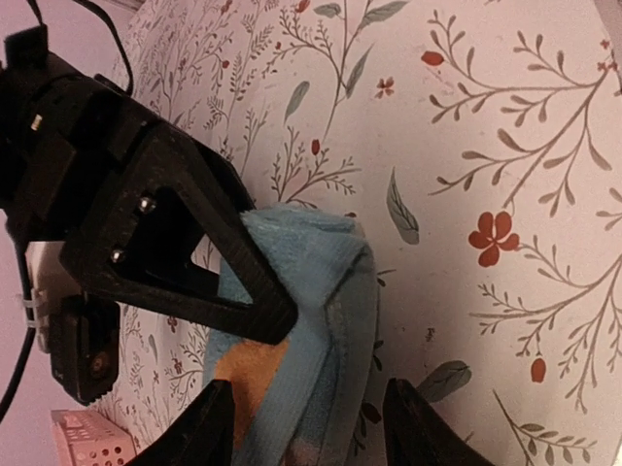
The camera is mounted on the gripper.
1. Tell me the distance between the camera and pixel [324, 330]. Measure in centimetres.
9.9 cm.
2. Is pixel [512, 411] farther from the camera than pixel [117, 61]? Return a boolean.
False
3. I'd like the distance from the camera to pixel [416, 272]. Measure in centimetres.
12.0 cm.
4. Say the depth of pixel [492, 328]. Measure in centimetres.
9.8 cm.
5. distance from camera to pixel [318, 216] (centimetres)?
10.8 cm.
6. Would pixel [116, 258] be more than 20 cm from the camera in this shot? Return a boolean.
False
